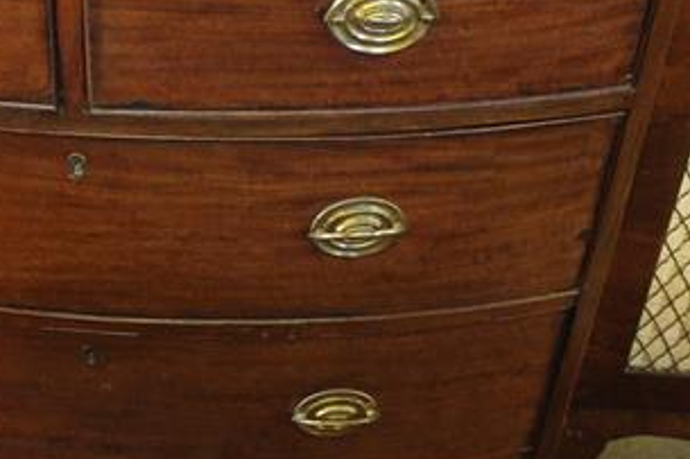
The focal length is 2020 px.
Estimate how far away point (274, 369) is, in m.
1.780
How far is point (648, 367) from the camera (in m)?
1.958
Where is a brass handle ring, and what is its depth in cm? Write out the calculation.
Location: (381, 16)
Edge pixels: (324, 21), (435, 10)
Apparent size = sqrt((435 - 324)^2 + (21 - 10)^2) = 112 px
Physical size ≈ 8.6 cm
Depth = focal length * physical size / apparent size = 2020 * 8.6 / 112 = 155.1 cm
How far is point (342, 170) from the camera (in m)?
1.648
